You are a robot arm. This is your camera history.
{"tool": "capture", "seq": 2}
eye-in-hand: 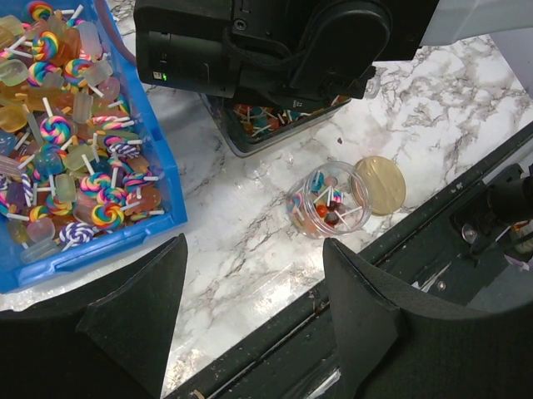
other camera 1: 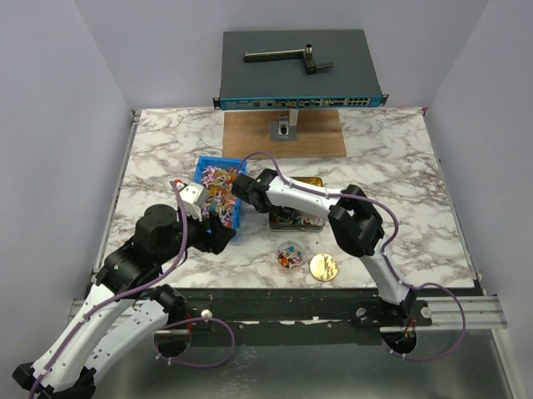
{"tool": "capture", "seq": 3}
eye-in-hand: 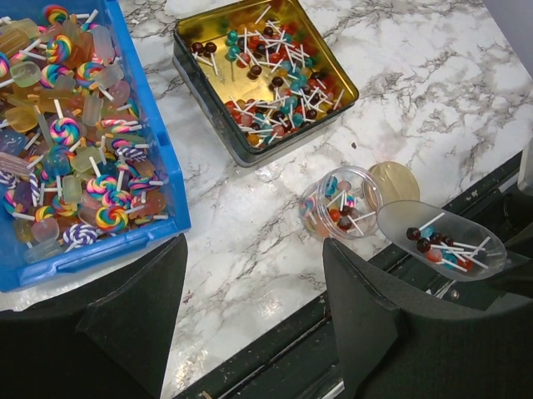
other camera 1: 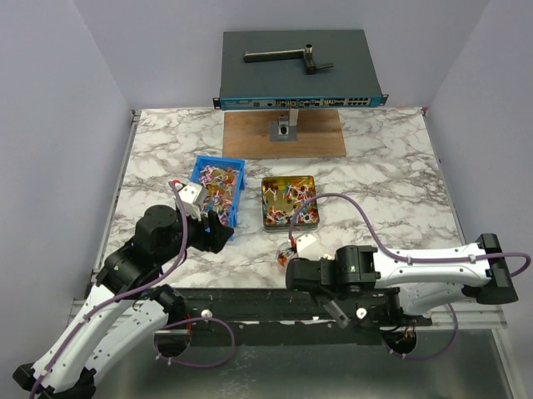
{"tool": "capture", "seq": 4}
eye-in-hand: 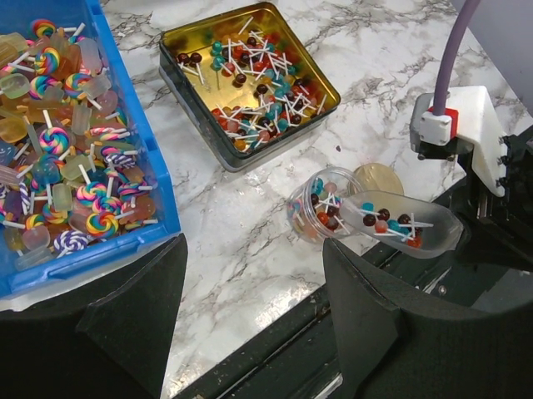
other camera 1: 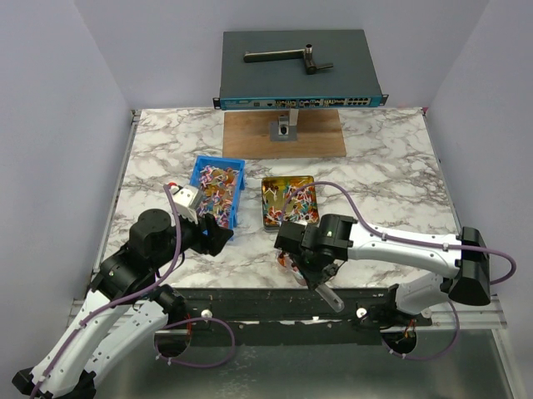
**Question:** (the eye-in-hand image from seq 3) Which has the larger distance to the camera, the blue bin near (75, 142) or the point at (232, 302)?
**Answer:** The point at (232, 302) lies farther out.

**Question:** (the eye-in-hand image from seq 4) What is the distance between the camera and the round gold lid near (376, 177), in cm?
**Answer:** I'd say 46.0 cm.

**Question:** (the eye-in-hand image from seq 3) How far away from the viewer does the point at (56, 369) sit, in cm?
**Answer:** Somewhere near 6.0 cm.

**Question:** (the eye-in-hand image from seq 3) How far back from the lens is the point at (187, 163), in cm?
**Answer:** About 37.3 cm from the camera.

